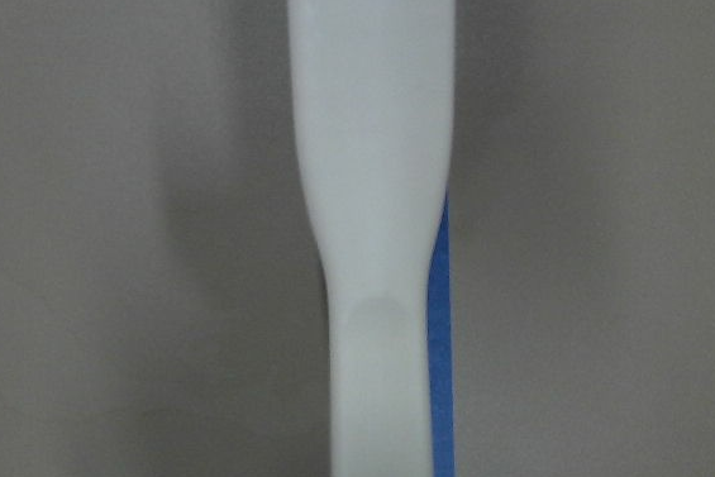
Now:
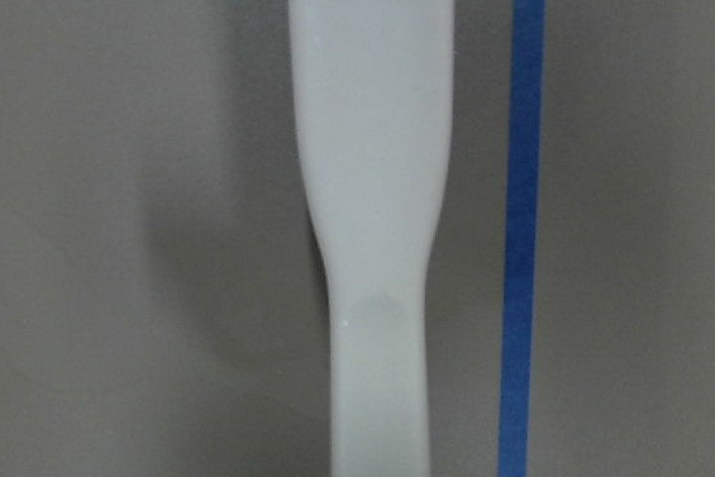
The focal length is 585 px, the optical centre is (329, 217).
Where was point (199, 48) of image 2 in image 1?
[154, 123]
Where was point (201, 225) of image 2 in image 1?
[163, 273]
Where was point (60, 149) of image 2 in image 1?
[39, 213]
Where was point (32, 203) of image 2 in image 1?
[16, 259]
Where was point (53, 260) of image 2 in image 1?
[36, 307]
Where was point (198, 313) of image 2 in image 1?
[163, 349]
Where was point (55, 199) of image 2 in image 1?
[36, 255]
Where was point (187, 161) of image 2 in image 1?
[148, 219]
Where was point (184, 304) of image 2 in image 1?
[150, 341]
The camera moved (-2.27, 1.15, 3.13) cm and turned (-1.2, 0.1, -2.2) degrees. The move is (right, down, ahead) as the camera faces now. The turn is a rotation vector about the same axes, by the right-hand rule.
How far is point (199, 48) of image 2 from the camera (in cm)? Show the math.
In image 1: (154, 123)
Lens distortion: small
Without the rotation = (154, 123) rotated by (1.2, -0.1, 2.2) degrees = (156, 104)
Disparity in y = 104 - 48 = 56 px
Pixels from centre = 104 - 217 = -113 px
Depth = (focal length · move down - pixels from centre · move ahead) / disparity = (585 · 1.15 - (-113) · 3.13) / 56 = (672.75 - (-353.69)) / 56 = 1026.44 / 56 = 18.3 cm
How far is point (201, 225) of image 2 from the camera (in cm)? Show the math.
In image 1: (163, 273)
Lens distortion: small
Without the rotation = (163, 273) rotated by (1.2, -0.1, 2.2) degrees = (160, 254)
Disparity in x = 160 - 201 = -41 px
Pixels from centre = 160 - 329 = -169 px
Depth = (focal length · move right - pixels from centre · move ahead) / disparity = (585 · (-2.27) - (-169) · 3.13) / (-41) = (-1327.95 - (-528.97)) / (-41) = -798.98 / (-41) = 19.5 cm
